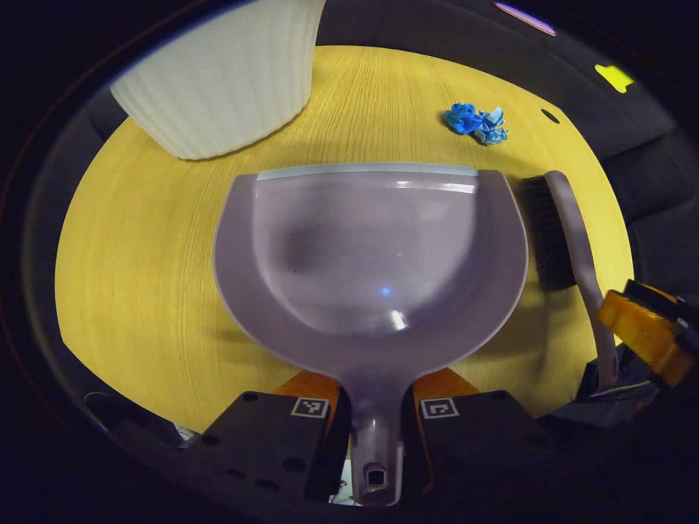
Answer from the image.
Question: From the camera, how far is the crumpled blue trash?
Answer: Depth: 5.4 in.

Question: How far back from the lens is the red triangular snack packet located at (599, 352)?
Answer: I don't see the red triangular snack packet anywhere in the frame.

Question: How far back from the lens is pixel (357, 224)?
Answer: About 5.3 in from the camera.

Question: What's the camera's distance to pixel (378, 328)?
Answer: Maybe 4.9 in.

